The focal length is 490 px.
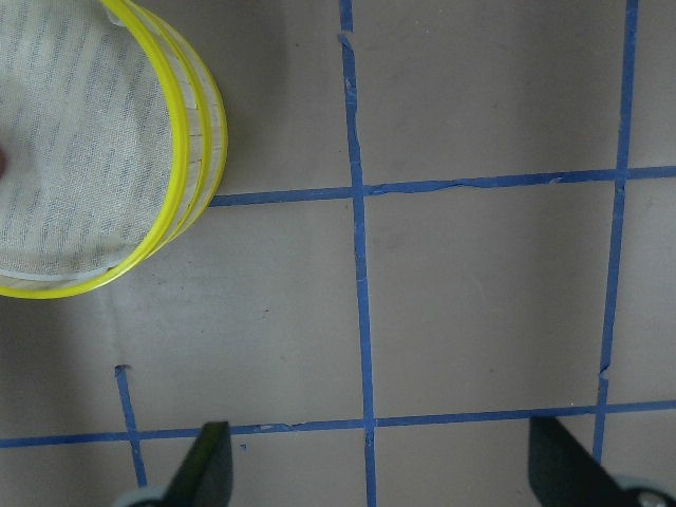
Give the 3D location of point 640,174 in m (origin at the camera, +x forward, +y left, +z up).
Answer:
(0.439, -0.269, 0.071)

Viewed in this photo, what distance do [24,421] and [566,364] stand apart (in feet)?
1.81

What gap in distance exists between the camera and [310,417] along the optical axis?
501 millimetres

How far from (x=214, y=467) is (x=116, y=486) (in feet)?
1.59

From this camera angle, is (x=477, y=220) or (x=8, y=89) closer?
(x=8, y=89)

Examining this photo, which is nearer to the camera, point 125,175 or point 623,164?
point 125,175

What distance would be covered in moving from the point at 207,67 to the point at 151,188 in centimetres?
13.1

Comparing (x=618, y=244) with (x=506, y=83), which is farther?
(x=618, y=244)

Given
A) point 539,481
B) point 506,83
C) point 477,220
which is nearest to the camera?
point 539,481

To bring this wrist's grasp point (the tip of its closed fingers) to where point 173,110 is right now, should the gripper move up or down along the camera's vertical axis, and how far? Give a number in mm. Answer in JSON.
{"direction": "up", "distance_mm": 147}

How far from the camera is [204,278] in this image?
1.521 ft

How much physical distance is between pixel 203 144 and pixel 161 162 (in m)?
0.03

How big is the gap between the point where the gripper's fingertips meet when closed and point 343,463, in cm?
39.0

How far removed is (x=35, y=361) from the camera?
1.592 feet

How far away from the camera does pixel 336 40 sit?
1.347 feet

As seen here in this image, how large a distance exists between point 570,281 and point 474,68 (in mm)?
216

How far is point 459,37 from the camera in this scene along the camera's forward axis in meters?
0.41

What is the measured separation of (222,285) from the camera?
1.527 feet

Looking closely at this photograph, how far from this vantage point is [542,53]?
41.3 cm

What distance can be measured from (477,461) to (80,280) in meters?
0.42

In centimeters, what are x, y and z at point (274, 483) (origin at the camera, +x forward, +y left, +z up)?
(52.1, 7.0, -24.4)

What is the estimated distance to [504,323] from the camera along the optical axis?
475mm

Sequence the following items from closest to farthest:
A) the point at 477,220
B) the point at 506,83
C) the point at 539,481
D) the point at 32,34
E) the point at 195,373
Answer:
the point at 539,481 < the point at 32,34 < the point at 506,83 < the point at 477,220 < the point at 195,373

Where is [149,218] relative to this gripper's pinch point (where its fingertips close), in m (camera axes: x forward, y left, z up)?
(0.196, 0.150, 0.083)

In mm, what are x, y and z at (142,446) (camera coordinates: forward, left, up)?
(510, 206, -200)

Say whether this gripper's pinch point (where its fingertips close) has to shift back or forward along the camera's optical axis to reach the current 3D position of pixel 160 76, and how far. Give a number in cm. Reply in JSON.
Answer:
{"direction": "forward", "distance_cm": 14.1}

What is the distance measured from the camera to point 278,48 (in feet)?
1.35
